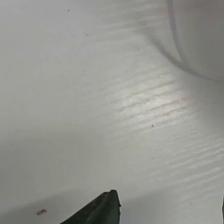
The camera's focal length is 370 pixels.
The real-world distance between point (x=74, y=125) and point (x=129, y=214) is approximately 5.9 cm.
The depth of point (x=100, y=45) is 21.8 cm.
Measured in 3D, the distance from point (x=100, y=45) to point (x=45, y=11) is 3.3 cm.
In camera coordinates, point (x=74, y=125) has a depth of 21.5 cm.
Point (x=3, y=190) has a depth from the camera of 21.1 cm.
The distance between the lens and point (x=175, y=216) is 21.4 cm.
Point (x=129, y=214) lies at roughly 21.3 cm from the camera.
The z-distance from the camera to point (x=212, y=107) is 21.9 cm.
